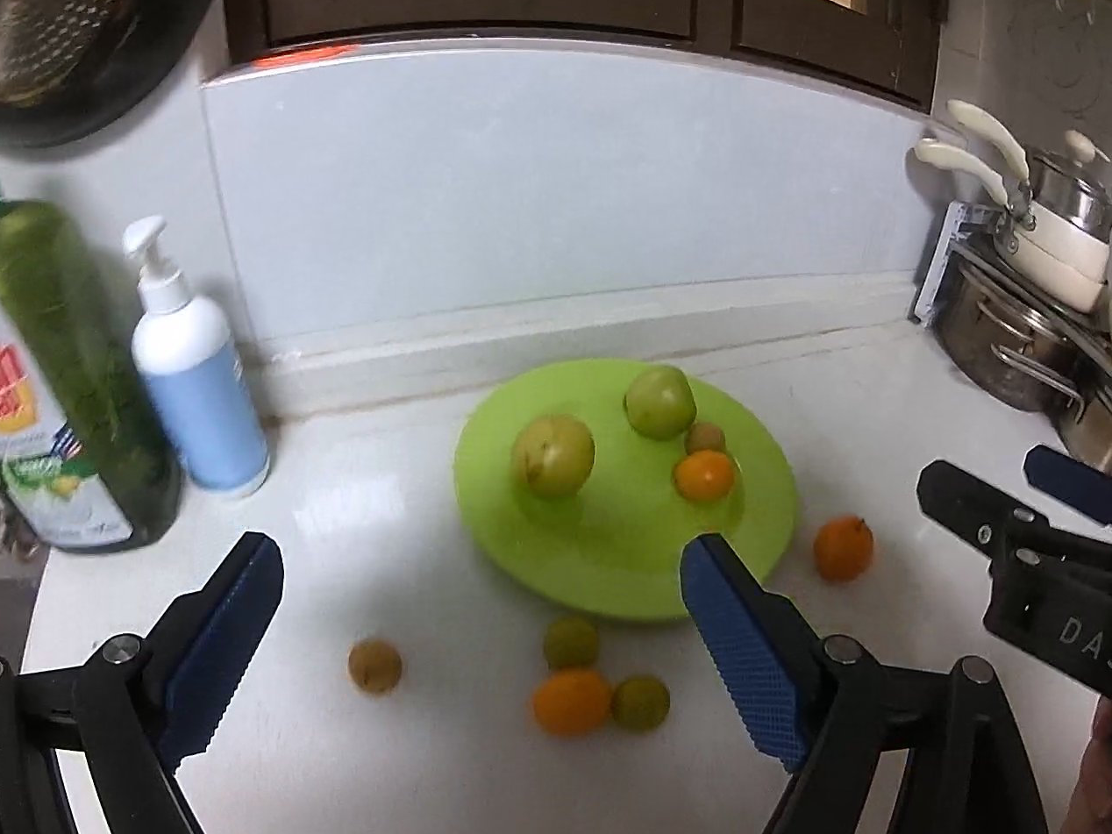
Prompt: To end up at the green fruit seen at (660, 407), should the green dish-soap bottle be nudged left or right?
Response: right

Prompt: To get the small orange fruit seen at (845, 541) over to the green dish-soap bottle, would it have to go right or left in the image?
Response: left

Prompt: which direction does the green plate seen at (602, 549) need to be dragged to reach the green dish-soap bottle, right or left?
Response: left

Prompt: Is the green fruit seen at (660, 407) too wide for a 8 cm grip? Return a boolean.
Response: false

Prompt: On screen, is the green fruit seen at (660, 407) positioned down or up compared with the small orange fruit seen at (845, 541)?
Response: up

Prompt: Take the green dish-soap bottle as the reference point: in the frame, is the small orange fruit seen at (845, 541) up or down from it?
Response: down

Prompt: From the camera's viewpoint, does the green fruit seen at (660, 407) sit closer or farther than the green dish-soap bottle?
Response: farther

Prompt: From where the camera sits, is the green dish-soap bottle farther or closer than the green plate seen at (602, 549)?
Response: closer

